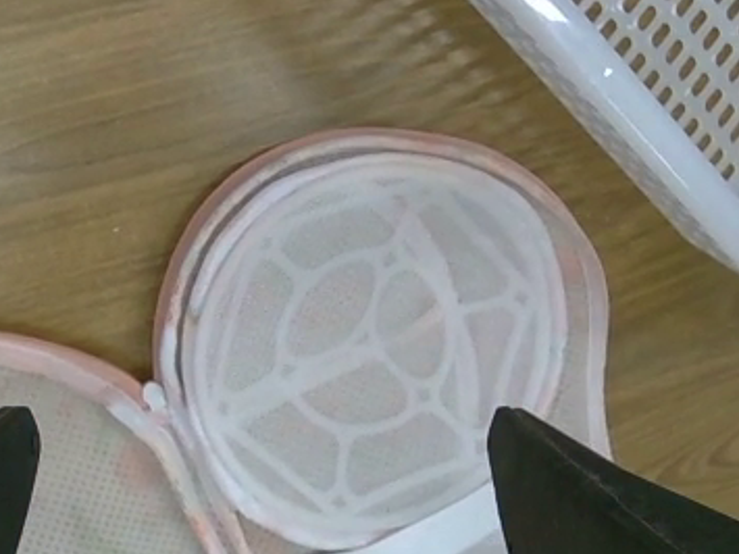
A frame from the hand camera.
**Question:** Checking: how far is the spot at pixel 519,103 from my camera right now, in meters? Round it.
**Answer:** 0.33 meters

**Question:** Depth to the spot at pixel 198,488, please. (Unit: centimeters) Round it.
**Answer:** 30 centimeters

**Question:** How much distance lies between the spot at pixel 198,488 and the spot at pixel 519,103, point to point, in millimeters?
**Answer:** 195 millimeters

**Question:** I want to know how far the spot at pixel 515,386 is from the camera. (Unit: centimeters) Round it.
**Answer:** 33 centimeters

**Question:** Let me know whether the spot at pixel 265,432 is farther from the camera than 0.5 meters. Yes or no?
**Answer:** no

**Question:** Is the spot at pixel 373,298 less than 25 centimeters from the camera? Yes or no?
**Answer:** no

